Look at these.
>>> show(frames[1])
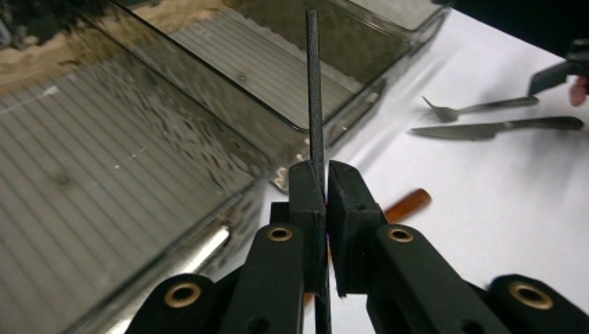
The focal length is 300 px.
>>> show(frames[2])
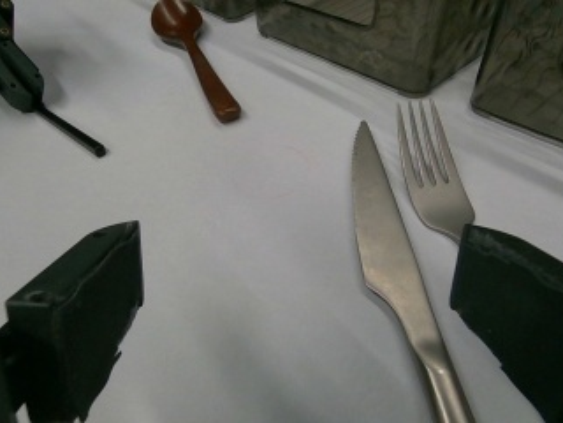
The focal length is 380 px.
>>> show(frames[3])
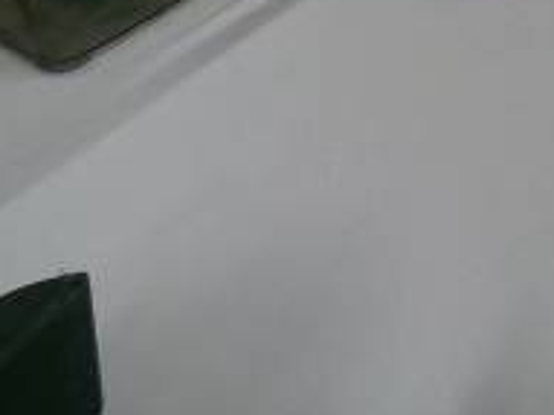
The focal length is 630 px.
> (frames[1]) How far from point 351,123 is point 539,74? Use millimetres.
209 mm
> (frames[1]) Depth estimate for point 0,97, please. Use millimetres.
251 mm
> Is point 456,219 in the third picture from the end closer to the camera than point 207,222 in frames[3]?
no
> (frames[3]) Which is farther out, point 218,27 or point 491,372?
point 218,27
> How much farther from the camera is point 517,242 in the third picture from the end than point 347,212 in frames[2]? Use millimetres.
76 mm
